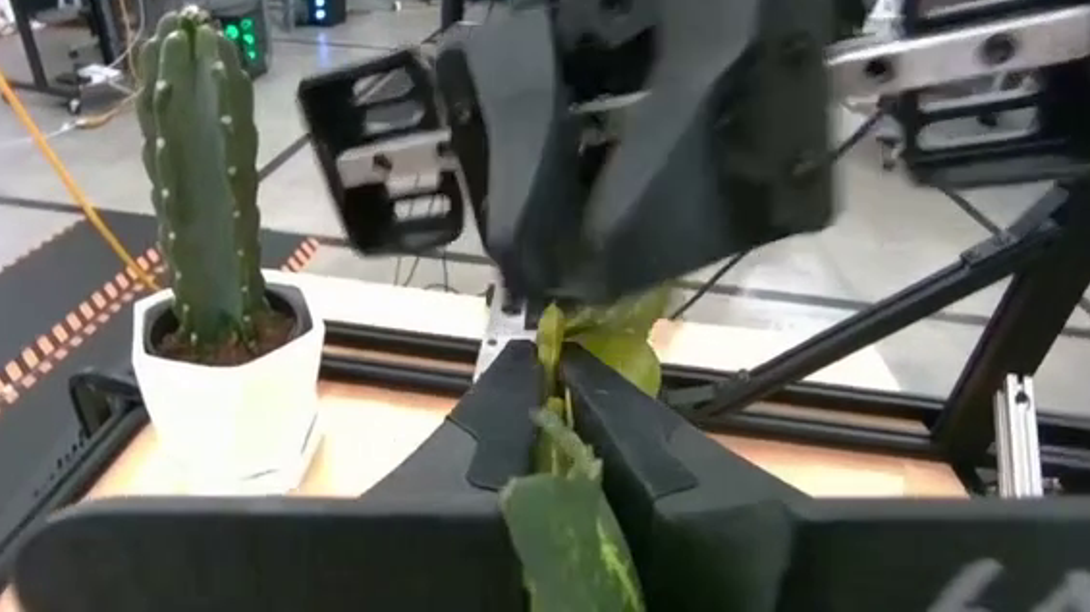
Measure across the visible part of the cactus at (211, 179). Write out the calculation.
Physical size ≈ 6.2 cm
Edges: (152, 187), (256, 174)
Size in the image = √((256 - 152)² + (187 - 174)²) = 105 px
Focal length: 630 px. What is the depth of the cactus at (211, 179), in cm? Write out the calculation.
Depth = focal length × physical size / size in the image = 630 × 6.2 / 105 = 37.2 cm
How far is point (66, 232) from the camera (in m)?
2.582
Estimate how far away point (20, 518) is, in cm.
44.8
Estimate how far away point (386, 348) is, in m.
0.655
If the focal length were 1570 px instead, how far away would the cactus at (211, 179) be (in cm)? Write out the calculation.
Depth = focal length × physical size / size in the image = 1570 × 6.2 / 105 = 92.7 cm
